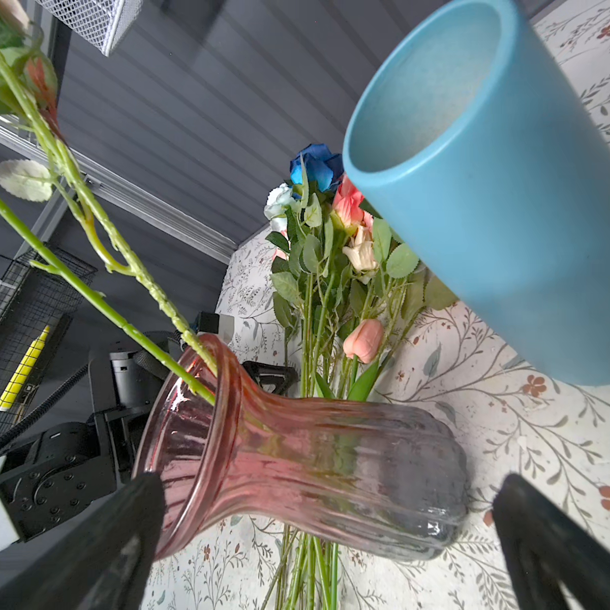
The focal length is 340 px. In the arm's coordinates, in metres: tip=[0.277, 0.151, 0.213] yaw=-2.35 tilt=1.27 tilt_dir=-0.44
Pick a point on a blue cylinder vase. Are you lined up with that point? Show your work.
Blue cylinder vase: at (481, 161)
Spot straight below the gripper: (581, 546)
Error right in the image ≈ 0.066 m, ignoring height (the point only appears left of the landing spot because of the viewpoint)
Error up in the image ≈ 0.077 m
Image right, in the arm's axes = (cos(yaw), sin(yaw)) = (cos(-2.35), sin(-2.35)) = (-0.703, -0.711)
Image up, in the arm's axes = (-sin(yaw), cos(yaw)) = (0.711, -0.703)
Move = error right × image right + error up × image up = 0.066 × (-0.703, -0.711) + 0.077 × (0.711, -0.703) = (0.008, -0.101) m
Target = tip + move = (0.277, 0.151) + (0.008, -0.101) = (0.285, 0.050) m
Distance to move = √(0.008² + (-0.101)²) = 0.101 m
Lined up (within 0.02 m)? 0.101 ≥ 0.02, so no
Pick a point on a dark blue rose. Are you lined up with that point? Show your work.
Dark blue rose: at (325, 166)
Spot straight below the gripper: (581, 546)
Error right in the image ≈ -0.093 m
Error up in the image ≈ 0.336 m
Image right, in the arm's axes = (cos(yaw), sin(yaw)) = (cos(-2.35), sin(-2.35)) = (-0.703, -0.711)
Image up, in the arm's axes = (-sin(yaw), cos(yaw)) = (0.711, -0.703)
Move = error right × image right + error up × image up = -0.093 × (-0.703, -0.711) + 0.336 × (0.711, -0.703) = (0.304, -0.170) m
Target = tip + move = (0.277, 0.151) + (0.304, -0.170) = (0.581, -0.019) m
Distance to move = √(0.304² + (-0.170)²) = 0.348 m
Lined up (within 0.02 m)? 0.348 ≥ 0.02, so no
